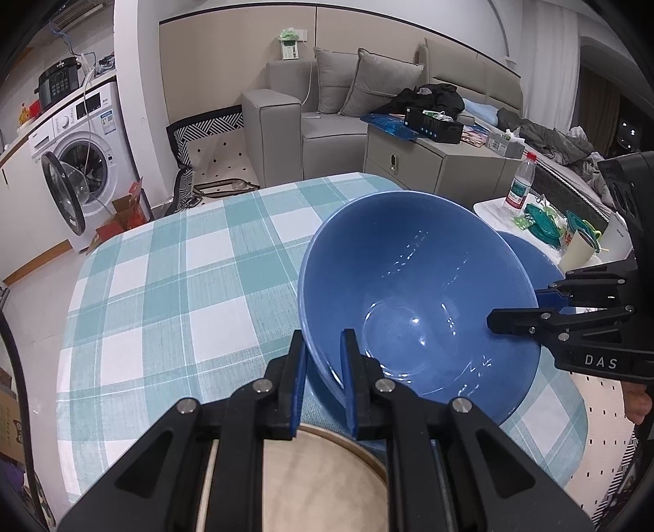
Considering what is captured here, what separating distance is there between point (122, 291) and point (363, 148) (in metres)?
1.123

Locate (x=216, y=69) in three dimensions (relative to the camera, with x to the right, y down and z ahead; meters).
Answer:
(-0.675, -1.257, 1.070)

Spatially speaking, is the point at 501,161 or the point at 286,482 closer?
the point at 286,482

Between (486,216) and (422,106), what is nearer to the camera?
(486,216)

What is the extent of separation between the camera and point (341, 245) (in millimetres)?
163

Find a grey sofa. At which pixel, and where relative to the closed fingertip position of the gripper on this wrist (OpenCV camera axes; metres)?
[339, 107], offset (0.089, -1.029, 1.148)

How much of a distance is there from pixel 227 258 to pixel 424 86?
66.87 inches

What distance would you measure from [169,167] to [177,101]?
0.480 m

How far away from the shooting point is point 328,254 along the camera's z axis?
0.153 m

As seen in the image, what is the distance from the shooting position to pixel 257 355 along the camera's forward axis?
0.793 feet

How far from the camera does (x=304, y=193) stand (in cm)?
45.7

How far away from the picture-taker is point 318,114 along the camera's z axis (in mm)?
1275

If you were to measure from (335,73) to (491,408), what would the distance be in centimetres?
159.7

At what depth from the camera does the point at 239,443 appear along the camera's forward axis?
0.049 m

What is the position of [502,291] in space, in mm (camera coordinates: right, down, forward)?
(132, 15, 152)

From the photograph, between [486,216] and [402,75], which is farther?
[402,75]

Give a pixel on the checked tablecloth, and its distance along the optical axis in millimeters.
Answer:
[172,287], 296 millimeters

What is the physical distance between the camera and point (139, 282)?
299 millimetres

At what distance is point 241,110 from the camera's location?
1334 millimetres
